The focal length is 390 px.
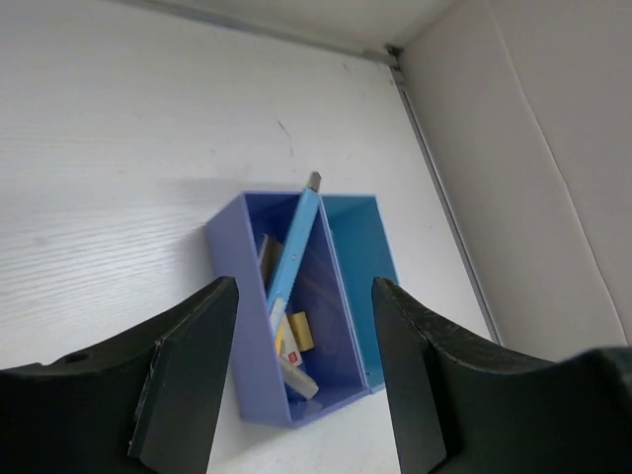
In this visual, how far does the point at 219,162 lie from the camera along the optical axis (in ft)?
1.18

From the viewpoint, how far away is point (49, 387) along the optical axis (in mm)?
47

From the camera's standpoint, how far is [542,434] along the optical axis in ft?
0.14

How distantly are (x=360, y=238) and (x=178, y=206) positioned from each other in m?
0.17

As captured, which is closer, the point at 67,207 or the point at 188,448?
the point at 188,448

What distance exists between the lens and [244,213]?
273 millimetres

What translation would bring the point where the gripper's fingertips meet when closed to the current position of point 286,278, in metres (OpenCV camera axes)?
(-0.018, 0.011, 0.145)

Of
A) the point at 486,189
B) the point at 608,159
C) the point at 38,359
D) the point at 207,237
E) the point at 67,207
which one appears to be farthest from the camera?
the point at 486,189

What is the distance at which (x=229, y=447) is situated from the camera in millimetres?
289

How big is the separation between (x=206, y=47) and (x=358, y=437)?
0.41m

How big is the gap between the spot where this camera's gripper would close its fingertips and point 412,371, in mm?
70

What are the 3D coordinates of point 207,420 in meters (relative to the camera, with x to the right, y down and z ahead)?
(-0.032, 0.051, 0.111)

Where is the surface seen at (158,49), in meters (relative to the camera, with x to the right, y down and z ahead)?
(-0.149, -0.179, 0.355)

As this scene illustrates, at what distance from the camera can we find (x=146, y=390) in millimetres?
72

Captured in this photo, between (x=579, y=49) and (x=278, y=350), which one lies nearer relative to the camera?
(x=278, y=350)

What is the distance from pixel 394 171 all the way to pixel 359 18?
220 millimetres

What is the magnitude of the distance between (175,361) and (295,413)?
211mm

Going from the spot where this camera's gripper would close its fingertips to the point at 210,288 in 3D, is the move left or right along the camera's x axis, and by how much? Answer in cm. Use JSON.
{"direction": "left", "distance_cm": 2.9}

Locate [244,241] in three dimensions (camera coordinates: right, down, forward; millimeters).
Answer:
(-53, -1, 277)

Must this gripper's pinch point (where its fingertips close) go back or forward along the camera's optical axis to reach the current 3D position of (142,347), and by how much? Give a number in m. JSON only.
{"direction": "back", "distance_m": 0.069}

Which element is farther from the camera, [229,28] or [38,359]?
[229,28]

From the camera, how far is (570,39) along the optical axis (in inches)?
19.17

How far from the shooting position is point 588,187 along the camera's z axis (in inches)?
19.87

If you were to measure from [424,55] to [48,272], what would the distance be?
2.027ft

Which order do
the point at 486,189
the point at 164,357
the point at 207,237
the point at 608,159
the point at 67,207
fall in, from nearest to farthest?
the point at 164,357 → the point at 67,207 → the point at 207,237 → the point at 608,159 → the point at 486,189

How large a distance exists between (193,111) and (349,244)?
0.644 feet

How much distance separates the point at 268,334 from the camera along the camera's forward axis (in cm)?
26.2
